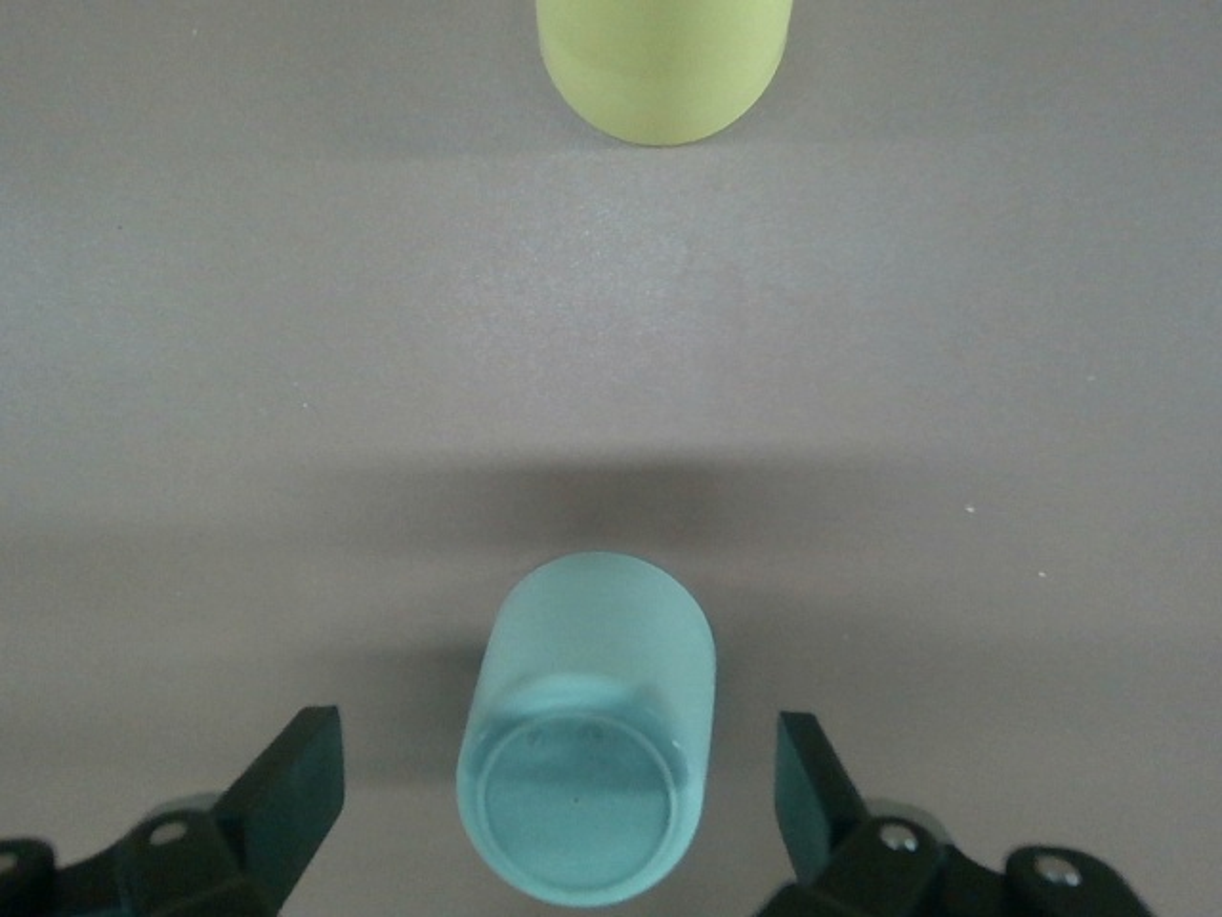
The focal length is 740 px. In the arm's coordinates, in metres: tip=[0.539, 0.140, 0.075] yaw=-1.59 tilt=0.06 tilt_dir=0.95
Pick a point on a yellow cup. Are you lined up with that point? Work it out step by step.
Yellow cup: pixel (659, 71)
Spot straight below the gripper: (567, 730)
Gap right in the picture ~ 0.022 m
Gap up in the picture ~ 0.156 m
Picture right, in the arm's axes = (cos(yaw), sin(yaw)) = (cos(-1.59), sin(-1.59)) = (-0.019, -1.000)
Picture up, in the arm's axes = (-sin(yaw), cos(yaw)) = (1.000, -0.019)
Move = gap right * picture right + gap up * picture up = 0.022 * (-0.019, -1.000) + 0.156 * (1.000, -0.019) = (0.156, -0.025) m
Goal = tip + move = (0.539, 0.140) + (0.156, -0.025) = (0.695, 0.115) m
Distance to move = sqrt(0.156**2 + (-0.025)**2) = 0.158 m
Lined up (within 0.02 m)? 0.158 >= 0.02, so no
